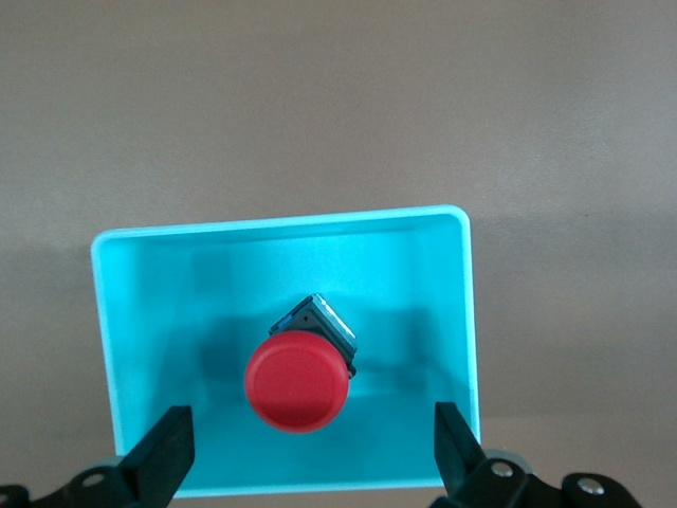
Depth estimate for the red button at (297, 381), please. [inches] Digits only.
5.9
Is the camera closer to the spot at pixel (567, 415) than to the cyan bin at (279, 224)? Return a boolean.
False
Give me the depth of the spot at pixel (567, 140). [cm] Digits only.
21.4
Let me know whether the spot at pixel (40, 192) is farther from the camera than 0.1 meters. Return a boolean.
True
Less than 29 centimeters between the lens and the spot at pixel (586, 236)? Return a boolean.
True
